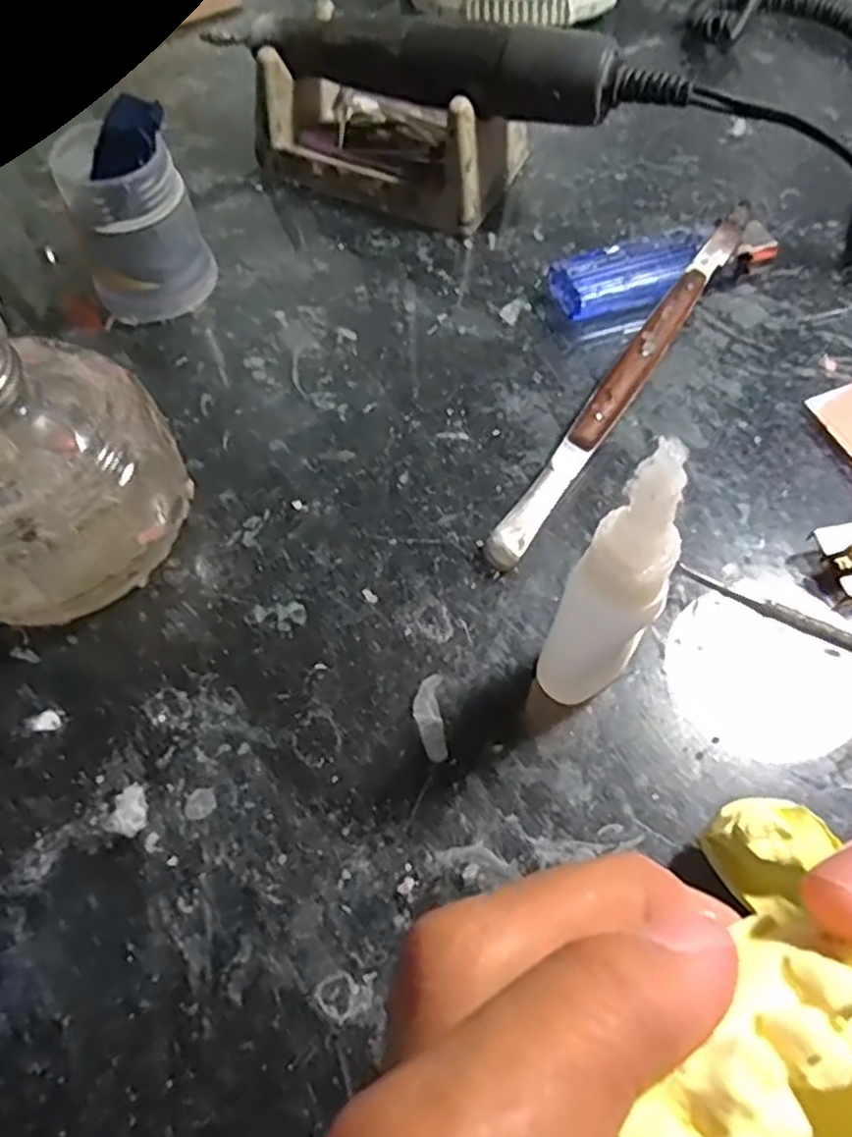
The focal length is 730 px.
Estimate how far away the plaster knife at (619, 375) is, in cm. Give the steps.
Opposite edges: (747, 206), (492, 565)
Actual size across the view: about 14.6 cm
Apparent size = sqrt((747 - 492)^2 + (565 - 206)^2) = 440 px
Distance from the camera = focal length * actual size / apparent size = 730 * 14.6 / 440 = 24.2 cm
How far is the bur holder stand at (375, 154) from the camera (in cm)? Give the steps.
Opposite edges: (255, 79), (524, 164)
Actual size across the view: about 11.3 cm
Apparent size = sqrt((524 - 255)^2 + (164 - 79)^2) = 282 px
Distance from the camera = focal length * actual size / apparent size = 730 * 11.3 / 282 = 29.3 cm
